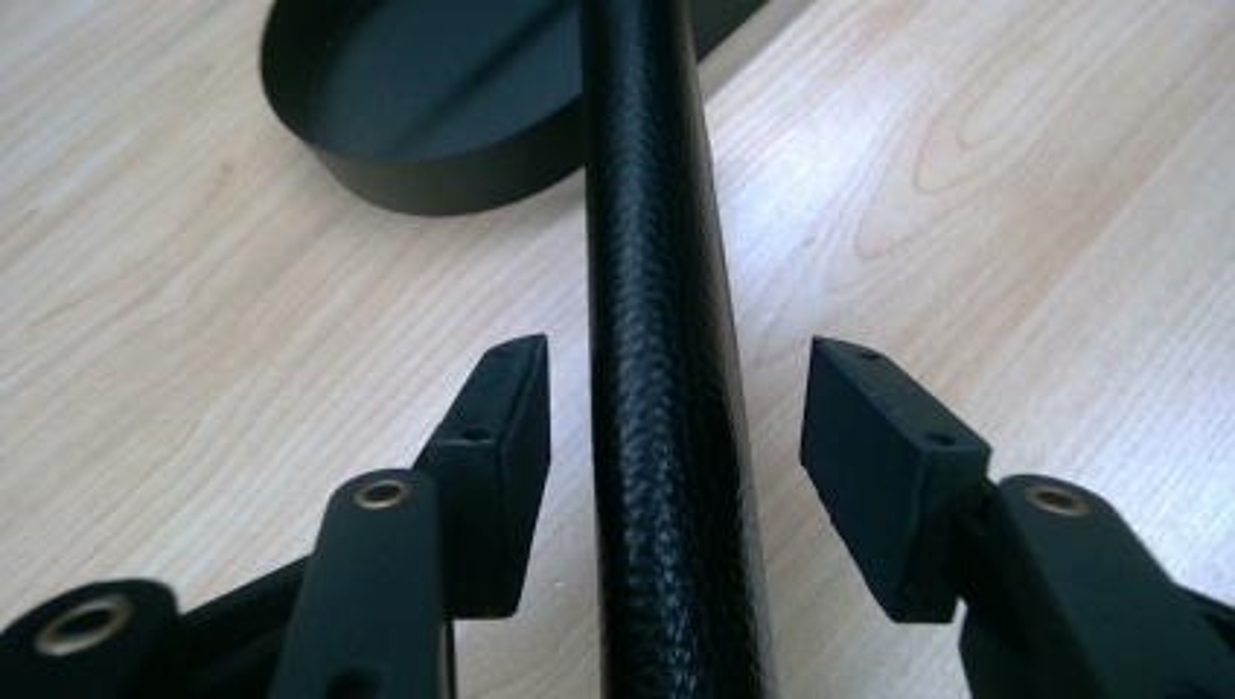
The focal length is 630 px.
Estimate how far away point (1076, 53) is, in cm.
20.5
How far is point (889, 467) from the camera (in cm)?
7.8
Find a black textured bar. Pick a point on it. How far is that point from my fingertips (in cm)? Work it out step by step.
Where the fingertips would meet: at (671, 392), depth ≈ 11.4 cm
Black textured bar: at (674, 499), depth ≈ 8.1 cm
Forward = object depth - fingertip depth = 8.1 - 11.4 = -3.3 cm
Right of the fingertips ≈ -0.2 cm
Down from the fingertips ≈ 1.2 cm
Distance = √(forward² + right² + down²) = √((-3.3)² + (-0.2)² + 1.2²) = 3.5 cm
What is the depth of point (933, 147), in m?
0.202
